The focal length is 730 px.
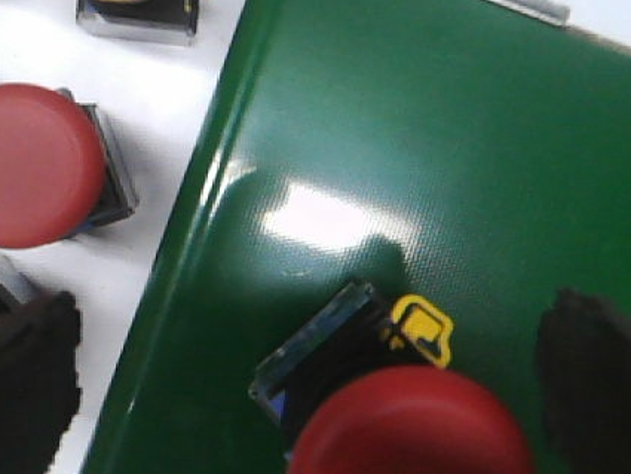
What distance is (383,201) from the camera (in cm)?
18.4

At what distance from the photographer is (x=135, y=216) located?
245 mm

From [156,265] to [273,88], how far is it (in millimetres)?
53

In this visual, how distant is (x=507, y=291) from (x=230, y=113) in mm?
84

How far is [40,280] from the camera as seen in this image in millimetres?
244

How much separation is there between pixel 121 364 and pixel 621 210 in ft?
0.438

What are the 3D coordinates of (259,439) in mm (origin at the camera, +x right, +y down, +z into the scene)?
(-14, 49, 183)

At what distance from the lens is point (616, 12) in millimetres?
260

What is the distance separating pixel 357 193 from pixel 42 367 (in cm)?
9.8

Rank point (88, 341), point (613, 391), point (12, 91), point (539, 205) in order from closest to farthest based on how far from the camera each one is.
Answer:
1. point (613, 391)
2. point (12, 91)
3. point (539, 205)
4. point (88, 341)

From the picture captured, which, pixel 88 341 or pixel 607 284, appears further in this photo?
pixel 88 341

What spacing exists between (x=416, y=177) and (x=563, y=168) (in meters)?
0.039

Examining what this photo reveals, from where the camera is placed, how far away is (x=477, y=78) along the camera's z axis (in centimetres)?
18.4

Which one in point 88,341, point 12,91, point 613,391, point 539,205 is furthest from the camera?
point 88,341

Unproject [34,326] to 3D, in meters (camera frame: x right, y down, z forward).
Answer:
(-0.038, 0.012, 0.100)

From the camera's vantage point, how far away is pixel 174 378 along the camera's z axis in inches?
7.09

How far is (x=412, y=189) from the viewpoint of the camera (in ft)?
0.604

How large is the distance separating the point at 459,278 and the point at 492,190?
0.024m

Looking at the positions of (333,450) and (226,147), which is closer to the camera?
(333,450)

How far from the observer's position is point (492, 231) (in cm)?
18.7

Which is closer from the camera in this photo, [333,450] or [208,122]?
[333,450]

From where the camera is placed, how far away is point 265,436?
183 mm

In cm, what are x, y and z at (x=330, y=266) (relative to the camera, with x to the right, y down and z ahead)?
(0.4, 0.7, 18.3)
